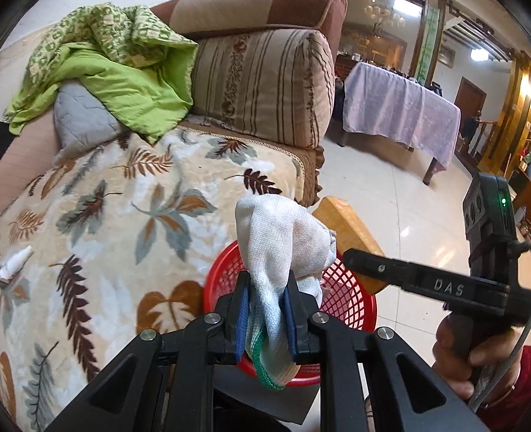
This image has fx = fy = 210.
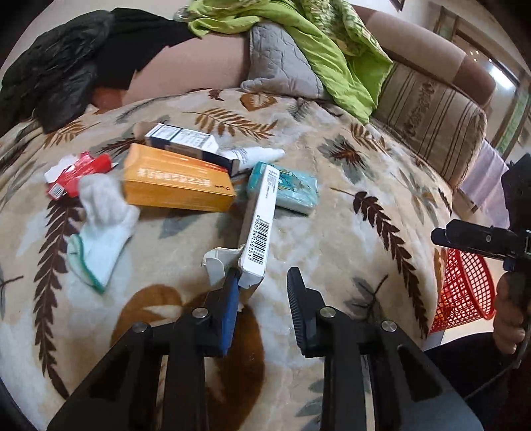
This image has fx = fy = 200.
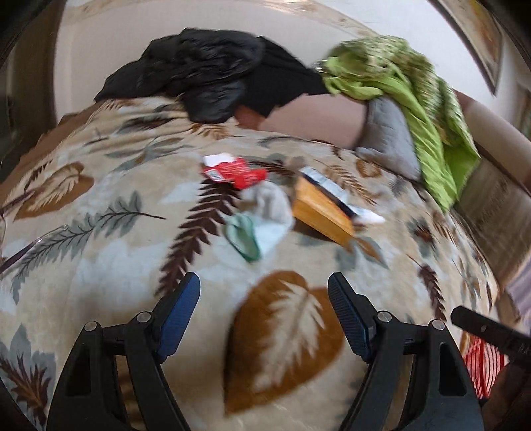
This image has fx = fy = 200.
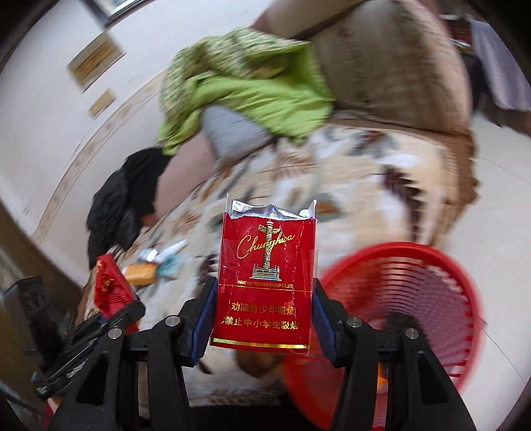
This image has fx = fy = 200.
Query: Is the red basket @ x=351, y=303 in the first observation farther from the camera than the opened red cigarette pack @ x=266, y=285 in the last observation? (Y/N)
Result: Y
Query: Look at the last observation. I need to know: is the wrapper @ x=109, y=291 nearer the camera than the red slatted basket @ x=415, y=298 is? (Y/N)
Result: Y
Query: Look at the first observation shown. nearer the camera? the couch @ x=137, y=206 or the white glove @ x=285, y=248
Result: The white glove
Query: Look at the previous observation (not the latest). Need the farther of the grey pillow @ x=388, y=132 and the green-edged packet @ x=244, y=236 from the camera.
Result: The grey pillow
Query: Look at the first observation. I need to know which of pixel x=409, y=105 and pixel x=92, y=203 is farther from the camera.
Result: Pixel x=409, y=105
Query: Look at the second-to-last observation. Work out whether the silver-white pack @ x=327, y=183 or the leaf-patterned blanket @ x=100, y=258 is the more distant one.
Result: The silver-white pack
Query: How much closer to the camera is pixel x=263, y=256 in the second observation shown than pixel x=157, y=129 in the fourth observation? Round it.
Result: 0.79 metres
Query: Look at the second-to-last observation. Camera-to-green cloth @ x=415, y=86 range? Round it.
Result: 0.54 metres
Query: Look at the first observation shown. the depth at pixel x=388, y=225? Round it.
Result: 1.00 metres
